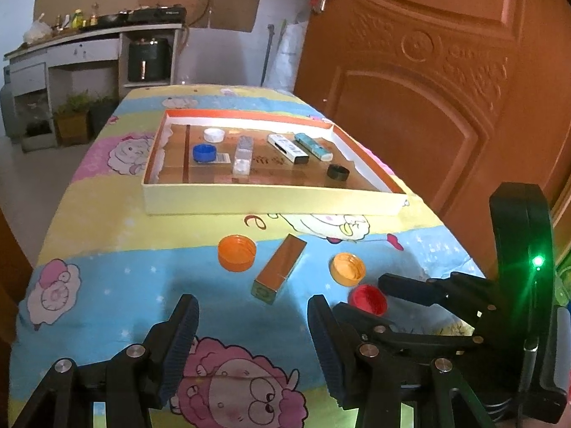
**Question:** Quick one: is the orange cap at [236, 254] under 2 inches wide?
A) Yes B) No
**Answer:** A

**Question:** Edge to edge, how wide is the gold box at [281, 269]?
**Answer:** 0.7 inches

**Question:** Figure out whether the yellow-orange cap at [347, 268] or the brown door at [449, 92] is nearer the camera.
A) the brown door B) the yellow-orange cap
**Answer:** B

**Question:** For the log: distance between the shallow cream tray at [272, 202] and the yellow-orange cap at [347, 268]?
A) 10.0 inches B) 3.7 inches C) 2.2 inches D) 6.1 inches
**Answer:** B

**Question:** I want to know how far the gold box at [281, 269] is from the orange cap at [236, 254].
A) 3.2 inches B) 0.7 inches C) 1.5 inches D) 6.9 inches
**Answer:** C

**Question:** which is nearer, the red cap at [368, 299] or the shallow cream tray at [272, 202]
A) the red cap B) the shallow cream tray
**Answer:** A

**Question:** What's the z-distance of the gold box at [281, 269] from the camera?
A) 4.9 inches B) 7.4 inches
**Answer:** B

